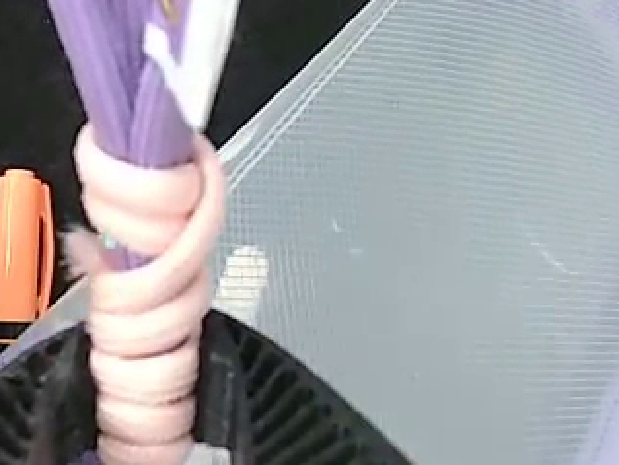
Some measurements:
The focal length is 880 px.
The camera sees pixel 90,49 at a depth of 7 centimetres.
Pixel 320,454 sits 8 centimetres from the camera.
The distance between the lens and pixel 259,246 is 18 centimetres.
